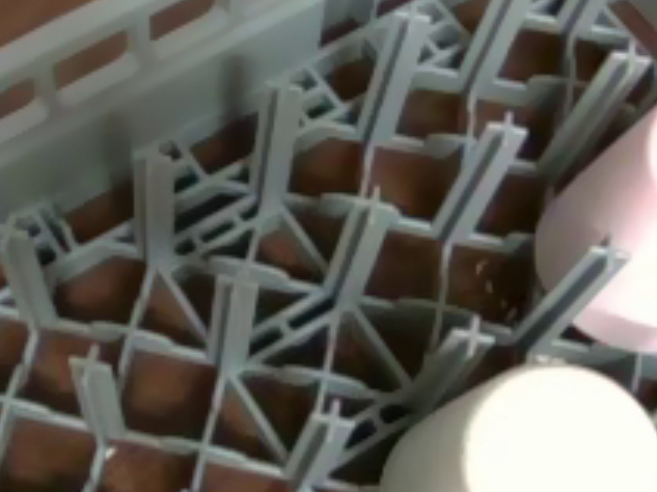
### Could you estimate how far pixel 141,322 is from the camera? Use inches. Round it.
Around 16 inches.

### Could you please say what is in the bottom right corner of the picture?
A smooth, rounded white object, like an upturned cup

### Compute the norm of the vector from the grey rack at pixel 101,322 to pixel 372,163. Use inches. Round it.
Around 5 inches.

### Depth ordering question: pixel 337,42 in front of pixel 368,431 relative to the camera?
No.

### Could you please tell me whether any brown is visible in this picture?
Yes, there is.

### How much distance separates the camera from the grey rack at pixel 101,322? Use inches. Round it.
Around 15 inches.

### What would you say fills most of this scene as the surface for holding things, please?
A grey plastic dish rack

